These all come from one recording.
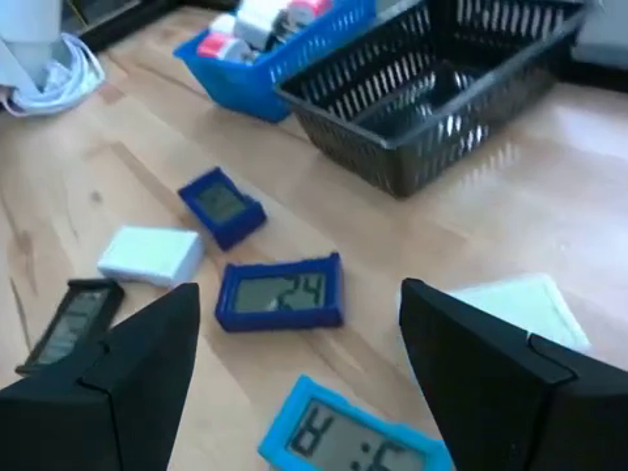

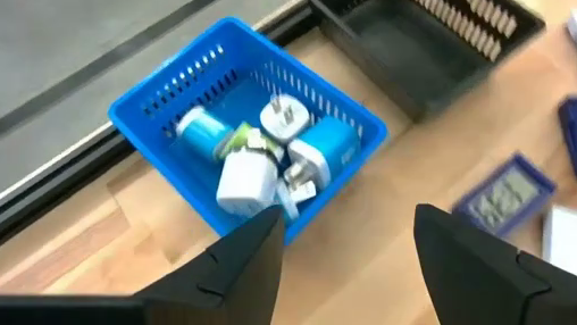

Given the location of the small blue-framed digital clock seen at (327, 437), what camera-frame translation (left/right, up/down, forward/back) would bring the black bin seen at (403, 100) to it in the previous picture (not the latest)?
Left by 2.9 inches, down by 6.8 inches, back by 5.7 inches.
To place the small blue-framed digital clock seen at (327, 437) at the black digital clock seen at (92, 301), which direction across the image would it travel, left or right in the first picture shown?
Left.
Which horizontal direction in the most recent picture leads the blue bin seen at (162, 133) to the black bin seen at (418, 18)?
Right.
